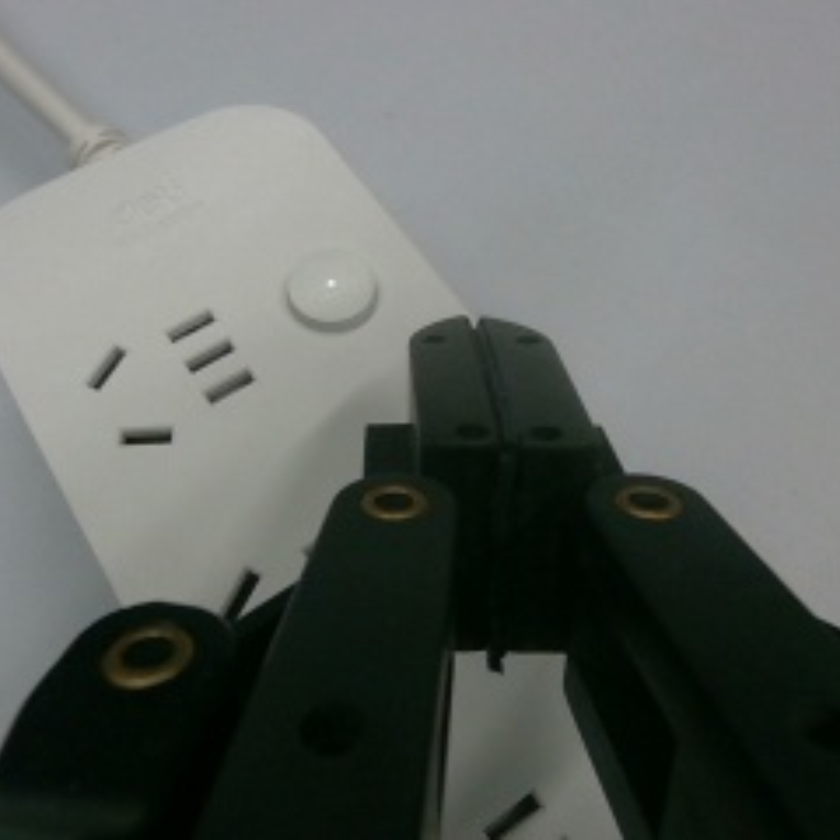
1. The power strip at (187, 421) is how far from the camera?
I'd estimate 115 millimetres.
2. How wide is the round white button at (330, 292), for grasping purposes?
About 14 millimetres across.
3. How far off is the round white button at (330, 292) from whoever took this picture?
That's 124 millimetres.
